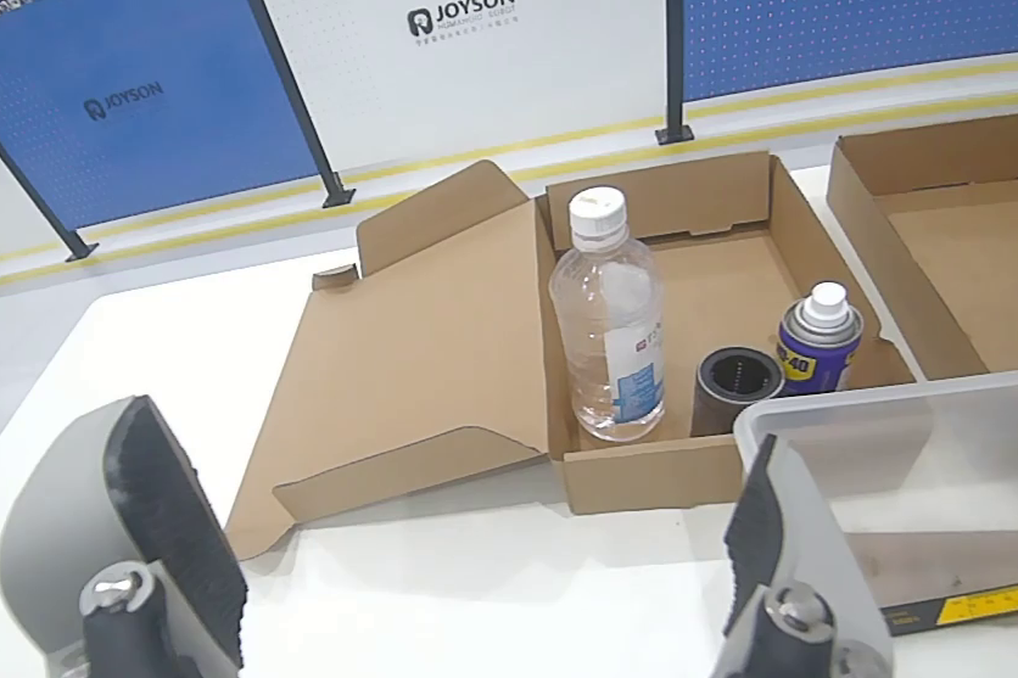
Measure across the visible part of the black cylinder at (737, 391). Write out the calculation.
True size ≈ 4.8 cm
Opposite edges: (695, 391), (779, 391)
Size in pixels = 779 - 695 = 84 px
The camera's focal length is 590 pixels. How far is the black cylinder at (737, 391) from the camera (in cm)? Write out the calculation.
Depth = focal length * true size / size in pixels = 590 * 4.8 / 84 = 33.7 cm
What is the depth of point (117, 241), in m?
3.040
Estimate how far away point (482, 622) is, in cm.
36.7
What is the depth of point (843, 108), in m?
2.137
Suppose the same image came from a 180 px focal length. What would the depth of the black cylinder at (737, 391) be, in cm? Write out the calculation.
Depth = focal length * true size / size in pixels = 180 * 4.8 / 84 = 10.3 cm
